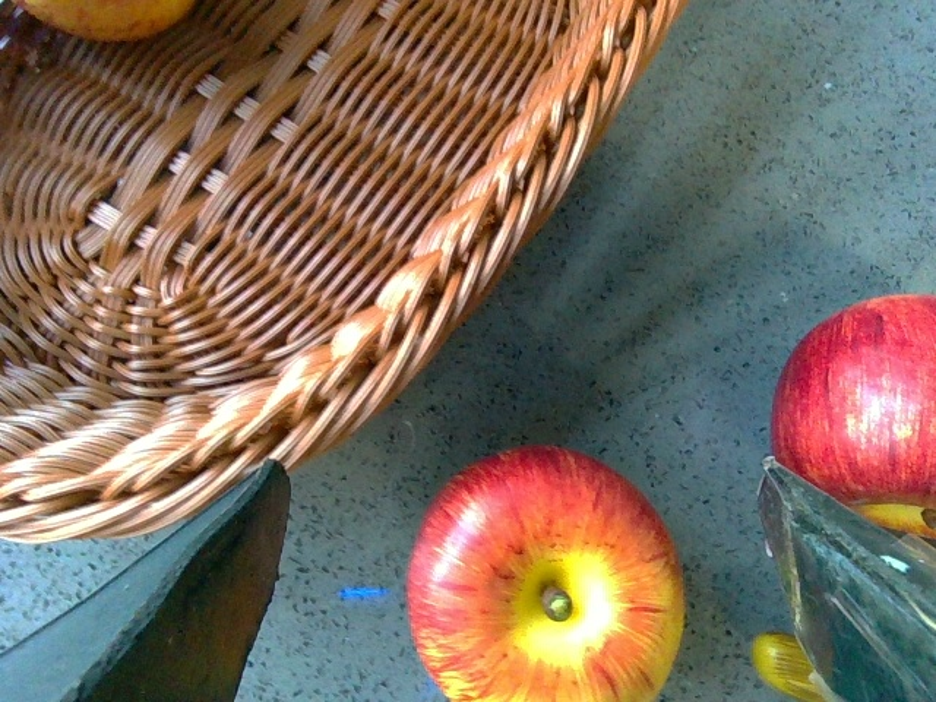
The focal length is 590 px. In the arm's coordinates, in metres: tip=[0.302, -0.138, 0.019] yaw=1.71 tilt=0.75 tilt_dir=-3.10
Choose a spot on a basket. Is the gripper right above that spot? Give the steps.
Basket: at (265, 198)
Spot straight below the gripper: (484, 483)
Error right in the image ≈ -0.072 m
Error up in the image ≈ 0.097 m
Image right, in the arm's axes = (cos(yaw), sin(yaw)) = (cos(1.71), sin(1.71)) = (-0.139, 0.990)
Image up, in the arm's axes = (-sin(yaw), cos(yaw)) = (-0.990, -0.139)
Move = error right × image right + error up × image up = -0.072 × (-0.139, 0.990) + 0.097 × (-0.990, -0.139) = (-0.086, -0.085) m
New position = tip + move = (0.302, -0.138) + (-0.086, -0.085) = (0.216, -0.223) m
Length of the move = √((-0.086)² + (-0.085)²) = 0.121 m
Lined up (within 0.02 m)? 0.121 ≥ 0.02, so no
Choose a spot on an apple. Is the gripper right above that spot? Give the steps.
Apple: at (544, 581)
Spot straight below the gripper: (484, 483)
Error right in the image ≈ 0.014 m
Error up in the image ≈ -0.022 m
Image right, in the arm's axes = (cos(yaw), sin(yaw)) = (cos(1.71), sin(1.71)) = (-0.139, 0.990)
Image up, in the arm's axes = (-sin(yaw), cos(yaw)) = (-0.990, -0.139)
Move = error right × image right + error up × image up = 0.014 × (-0.139, 0.990) + (-0.022) × (-0.990, -0.139) = (0.020, 0.017) m
New position = tip + move = (0.302, -0.138) + (0.020, 0.017) = (0.322, -0.121) m
Length of the move = √(0.020² + 0.017²) = 0.026 m
Lined up (within 0.02 m)? 0.026 ≥ 0.02, so no
